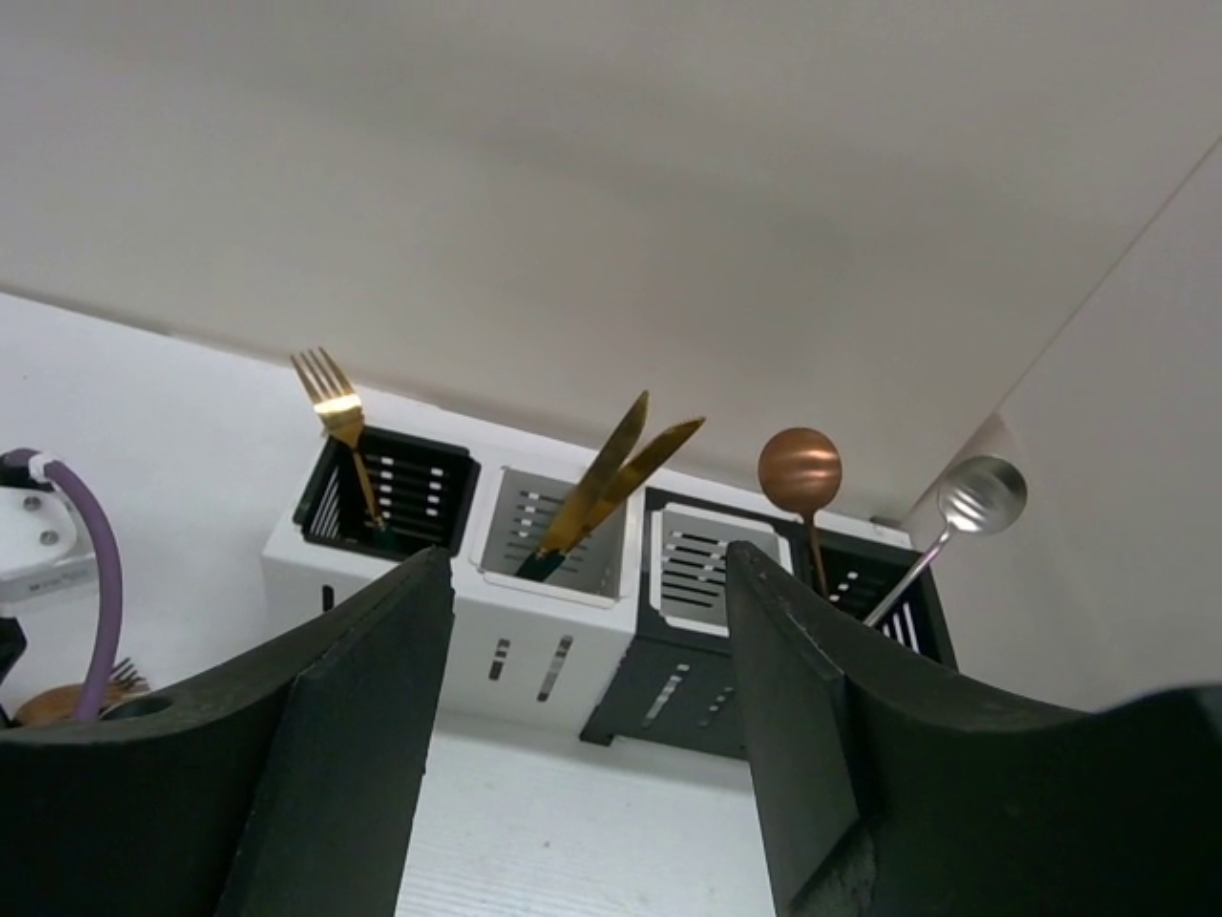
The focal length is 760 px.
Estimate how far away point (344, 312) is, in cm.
58.9
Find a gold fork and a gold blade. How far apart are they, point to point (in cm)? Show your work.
Gold fork: pixel (337, 402), depth ≈ 41.1 cm
Gold blade: pixel (562, 533), depth ≈ 43.5 cm
Gap across the image ≈ 14.2 cm
Depth gap = 43.5 - 41.1 = 2.4 cm
Distance = √(gap across the image² + depth gap²) = √(14.2² + 2.4²) = 14.4 cm
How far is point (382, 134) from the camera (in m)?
0.49
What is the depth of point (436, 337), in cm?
59.8
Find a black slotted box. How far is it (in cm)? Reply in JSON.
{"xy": [673, 696], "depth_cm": 42.0}
